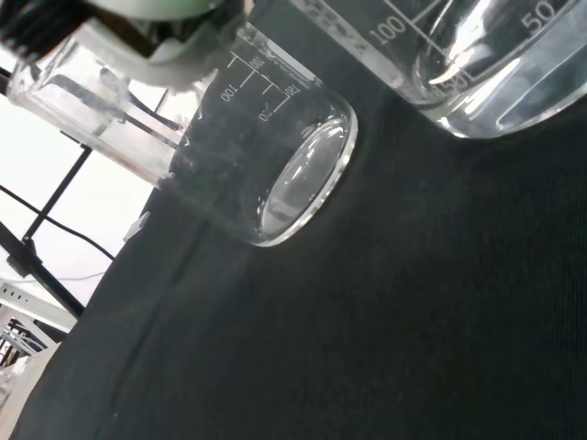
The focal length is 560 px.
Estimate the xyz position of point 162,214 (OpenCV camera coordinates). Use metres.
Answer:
(-0.097, -0.005, 0.409)

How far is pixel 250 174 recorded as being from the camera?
192 mm

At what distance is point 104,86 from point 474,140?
10.7cm

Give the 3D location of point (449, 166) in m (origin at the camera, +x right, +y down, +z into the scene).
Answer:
(0.036, -0.013, 0.133)

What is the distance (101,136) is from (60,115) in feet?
0.042

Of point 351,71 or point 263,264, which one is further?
point 351,71

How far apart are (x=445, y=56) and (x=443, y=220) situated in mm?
35

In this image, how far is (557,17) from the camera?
99 mm

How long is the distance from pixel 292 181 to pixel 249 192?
0.015m

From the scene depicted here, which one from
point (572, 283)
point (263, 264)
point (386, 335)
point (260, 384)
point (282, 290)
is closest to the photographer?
point (572, 283)

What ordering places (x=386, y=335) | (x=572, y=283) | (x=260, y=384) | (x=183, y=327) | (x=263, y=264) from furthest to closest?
(x=183, y=327) → (x=263, y=264) → (x=260, y=384) → (x=386, y=335) → (x=572, y=283)

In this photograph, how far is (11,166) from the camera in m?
0.769

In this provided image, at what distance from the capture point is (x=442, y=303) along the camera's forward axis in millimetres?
108

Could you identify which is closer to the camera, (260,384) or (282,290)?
(260,384)

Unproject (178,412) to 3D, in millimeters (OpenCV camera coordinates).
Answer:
(-38, 63, 184)

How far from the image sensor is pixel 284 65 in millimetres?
190

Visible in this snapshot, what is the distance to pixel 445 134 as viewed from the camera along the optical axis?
14.2 centimetres

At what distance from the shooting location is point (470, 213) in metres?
0.117

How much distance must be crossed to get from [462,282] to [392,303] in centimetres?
1.9

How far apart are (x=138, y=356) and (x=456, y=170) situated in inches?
7.29

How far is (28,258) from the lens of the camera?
65.2cm

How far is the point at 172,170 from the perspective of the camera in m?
0.184

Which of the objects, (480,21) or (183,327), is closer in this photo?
(480,21)
